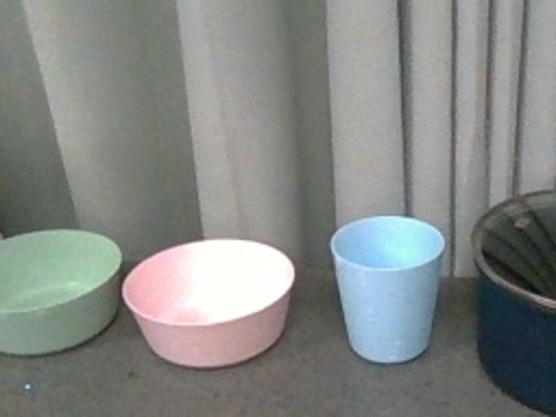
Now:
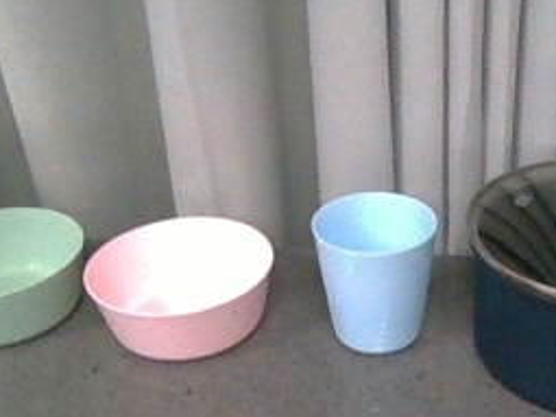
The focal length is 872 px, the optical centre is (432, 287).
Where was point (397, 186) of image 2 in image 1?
[408, 211]
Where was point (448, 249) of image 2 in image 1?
[454, 271]
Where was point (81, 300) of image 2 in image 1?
[118, 313]
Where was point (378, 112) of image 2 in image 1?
[391, 143]
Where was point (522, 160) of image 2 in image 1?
[523, 186]
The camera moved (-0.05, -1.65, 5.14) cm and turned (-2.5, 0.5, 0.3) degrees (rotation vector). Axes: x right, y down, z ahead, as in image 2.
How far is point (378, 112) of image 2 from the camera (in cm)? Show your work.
Match in image 1: (391, 143)
Lens distortion: small
With the camera's turn undone = (391, 143) rotated by (2.5, -0.5, -0.3) degrees = (382, 104)
Disparity in y = 104 − 112 = -8 px, too small to triangulate
Estimated depth ≈ 59.3 cm
